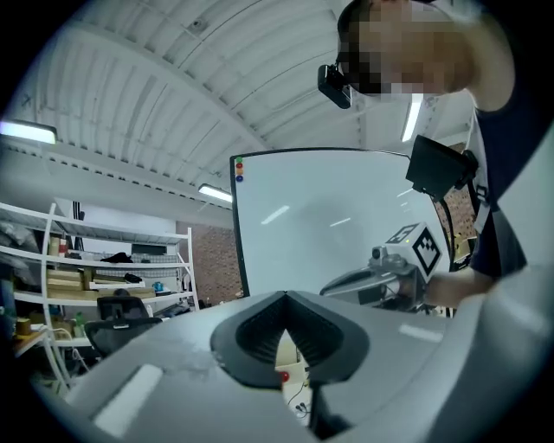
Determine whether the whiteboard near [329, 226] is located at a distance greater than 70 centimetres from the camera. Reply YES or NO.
NO
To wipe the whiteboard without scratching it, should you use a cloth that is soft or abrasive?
Soft
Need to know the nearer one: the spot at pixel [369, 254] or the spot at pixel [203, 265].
the spot at pixel [369, 254]
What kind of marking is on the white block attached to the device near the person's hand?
Black-and-white square fiducial tags
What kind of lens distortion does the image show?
Wide-angle fisheye curvature
